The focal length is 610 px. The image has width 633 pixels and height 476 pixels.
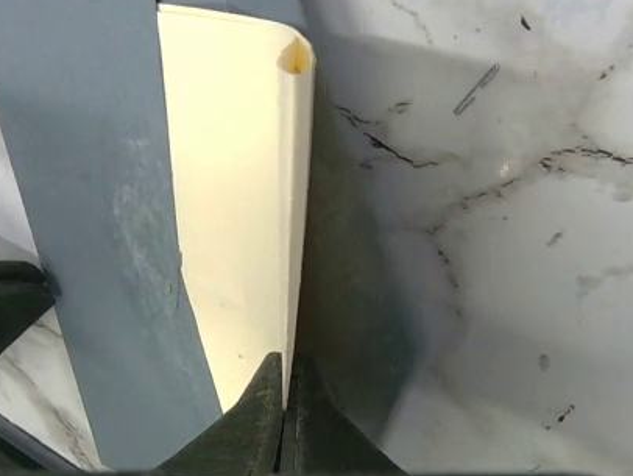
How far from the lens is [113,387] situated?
0.784 feet

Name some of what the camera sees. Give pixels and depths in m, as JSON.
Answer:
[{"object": "table", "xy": [610, 361], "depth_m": 0.127}]

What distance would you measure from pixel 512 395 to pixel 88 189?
0.14 meters

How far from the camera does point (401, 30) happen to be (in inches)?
5.04

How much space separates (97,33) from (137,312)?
0.09 meters

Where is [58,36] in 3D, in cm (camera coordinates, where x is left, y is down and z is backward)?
(7.6, -5.9, -18.3)

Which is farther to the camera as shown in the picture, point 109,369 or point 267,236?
point 109,369

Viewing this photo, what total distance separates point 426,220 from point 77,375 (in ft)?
0.59

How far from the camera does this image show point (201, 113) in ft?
0.53

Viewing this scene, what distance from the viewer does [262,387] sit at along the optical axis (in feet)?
0.38

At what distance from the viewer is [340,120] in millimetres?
143

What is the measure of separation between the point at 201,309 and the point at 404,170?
0.277 ft

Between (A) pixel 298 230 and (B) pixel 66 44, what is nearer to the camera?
(A) pixel 298 230

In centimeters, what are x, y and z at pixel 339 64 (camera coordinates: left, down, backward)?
(-0.5, -3.8, -13.8)

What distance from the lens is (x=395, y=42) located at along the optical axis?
13.0 centimetres

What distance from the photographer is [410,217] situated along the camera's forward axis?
14.1cm

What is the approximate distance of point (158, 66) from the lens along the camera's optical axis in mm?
165

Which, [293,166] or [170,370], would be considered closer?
[293,166]
